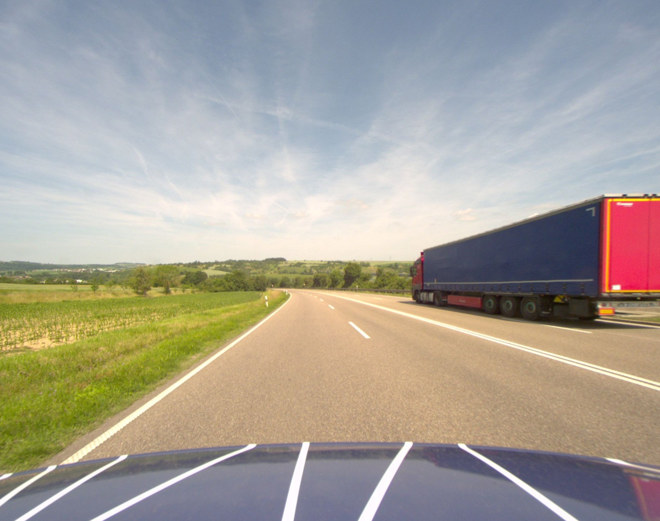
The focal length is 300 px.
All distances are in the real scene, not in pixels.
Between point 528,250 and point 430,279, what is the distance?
956 centimetres

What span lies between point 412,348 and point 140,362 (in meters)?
6.59

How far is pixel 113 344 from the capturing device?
834cm

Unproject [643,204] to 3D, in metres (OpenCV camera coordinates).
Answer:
(7.87, -1.34, 8.56)

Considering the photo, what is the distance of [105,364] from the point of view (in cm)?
643

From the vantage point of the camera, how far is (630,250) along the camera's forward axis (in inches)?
345

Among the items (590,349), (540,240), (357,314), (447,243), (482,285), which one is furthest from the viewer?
(447,243)

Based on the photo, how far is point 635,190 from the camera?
878 cm

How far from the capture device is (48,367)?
5936 millimetres

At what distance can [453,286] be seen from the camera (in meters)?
18.4

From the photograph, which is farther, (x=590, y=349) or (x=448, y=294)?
(x=448, y=294)

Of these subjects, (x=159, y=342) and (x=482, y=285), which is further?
(x=482, y=285)

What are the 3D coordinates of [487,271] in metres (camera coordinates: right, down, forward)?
(7.40, 0.60, 15.13)

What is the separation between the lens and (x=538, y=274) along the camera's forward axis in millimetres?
11963

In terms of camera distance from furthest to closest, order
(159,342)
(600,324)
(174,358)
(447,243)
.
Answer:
(447,243), (600,324), (159,342), (174,358)

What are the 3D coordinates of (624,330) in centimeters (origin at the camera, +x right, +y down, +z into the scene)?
(966, 236, 1069)

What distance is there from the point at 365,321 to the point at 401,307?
8.50 metres

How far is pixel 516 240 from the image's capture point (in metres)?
13.3

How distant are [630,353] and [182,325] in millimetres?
14704

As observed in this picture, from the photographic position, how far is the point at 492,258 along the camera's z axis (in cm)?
1485

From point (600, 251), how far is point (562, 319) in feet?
8.89

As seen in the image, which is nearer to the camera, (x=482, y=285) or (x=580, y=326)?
(x=580, y=326)

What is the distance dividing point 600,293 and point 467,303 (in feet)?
24.5
